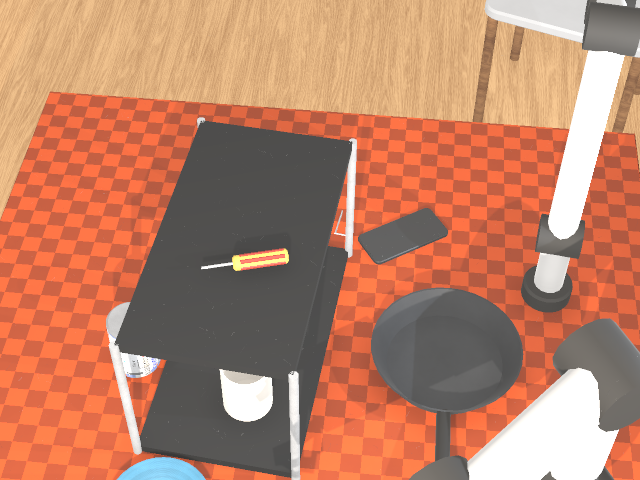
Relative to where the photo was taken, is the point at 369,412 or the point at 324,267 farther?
the point at 324,267

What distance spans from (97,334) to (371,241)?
0.496 metres

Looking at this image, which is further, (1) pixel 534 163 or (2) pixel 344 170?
(1) pixel 534 163

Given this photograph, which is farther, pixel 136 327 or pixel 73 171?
pixel 73 171

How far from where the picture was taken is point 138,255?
6.365 ft

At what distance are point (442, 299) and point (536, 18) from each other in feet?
4.037

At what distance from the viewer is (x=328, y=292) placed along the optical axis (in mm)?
1870

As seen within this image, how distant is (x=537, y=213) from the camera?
6.594 ft

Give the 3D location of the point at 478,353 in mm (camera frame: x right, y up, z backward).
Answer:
(256, -184, -1803)

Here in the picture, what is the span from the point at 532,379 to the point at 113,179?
843 mm

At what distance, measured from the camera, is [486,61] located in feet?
9.758

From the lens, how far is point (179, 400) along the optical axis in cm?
172.9

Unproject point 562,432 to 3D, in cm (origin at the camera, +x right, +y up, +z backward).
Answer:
(27.1, -21.5, -124.5)

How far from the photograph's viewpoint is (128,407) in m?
1.586

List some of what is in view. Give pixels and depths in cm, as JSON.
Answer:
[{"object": "phone", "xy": [402, 236], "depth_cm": 196.1}, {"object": "screwdriver", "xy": [256, 260], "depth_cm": 155.1}]

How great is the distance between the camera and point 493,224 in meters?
1.992

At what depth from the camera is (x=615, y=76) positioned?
1.504 meters

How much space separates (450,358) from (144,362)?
488 millimetres
